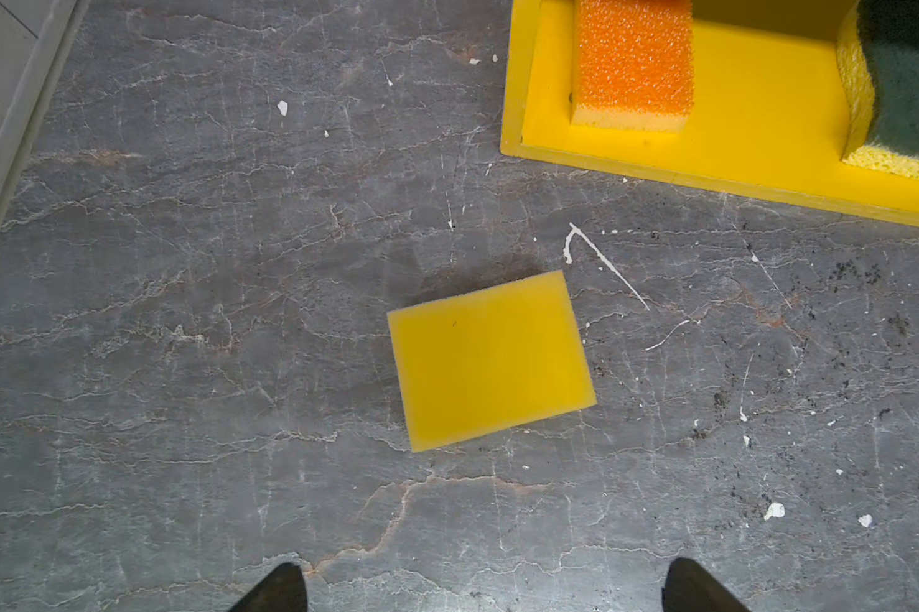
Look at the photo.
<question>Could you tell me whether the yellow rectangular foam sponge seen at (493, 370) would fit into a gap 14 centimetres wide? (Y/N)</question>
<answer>Y</answer>
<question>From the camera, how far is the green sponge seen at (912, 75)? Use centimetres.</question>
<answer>Roughly 24.6 centimetres.</answer>
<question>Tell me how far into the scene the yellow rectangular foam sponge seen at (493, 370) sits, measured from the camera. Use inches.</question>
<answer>Looks like 8.5 inches.</answer>
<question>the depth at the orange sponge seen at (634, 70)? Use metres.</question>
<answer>0.248 metres.</answer>
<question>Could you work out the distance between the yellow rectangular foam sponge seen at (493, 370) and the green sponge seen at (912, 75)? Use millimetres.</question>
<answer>~299 millimetres</answer>
